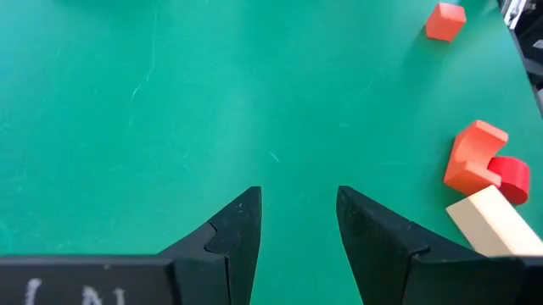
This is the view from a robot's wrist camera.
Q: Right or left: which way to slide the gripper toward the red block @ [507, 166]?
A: Looks like right.
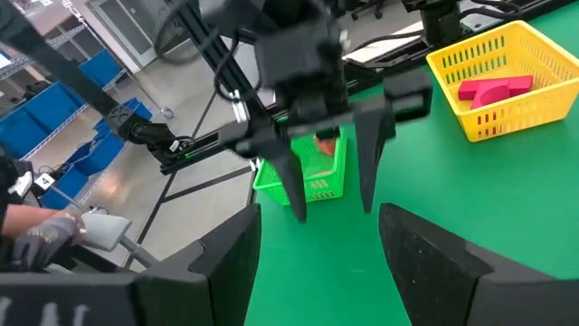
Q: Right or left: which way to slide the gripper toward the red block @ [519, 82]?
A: Looks like right.
